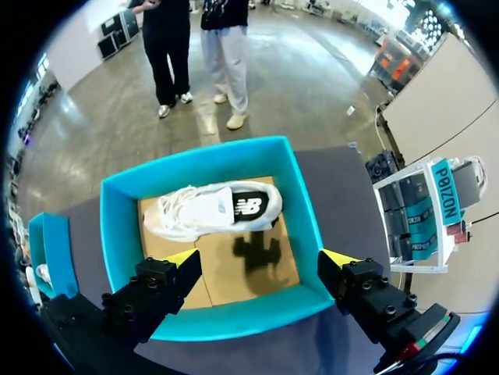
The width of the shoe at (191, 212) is 80 mm.
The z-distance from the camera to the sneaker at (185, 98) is 1331 mm.
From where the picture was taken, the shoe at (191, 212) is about 256 mm away.
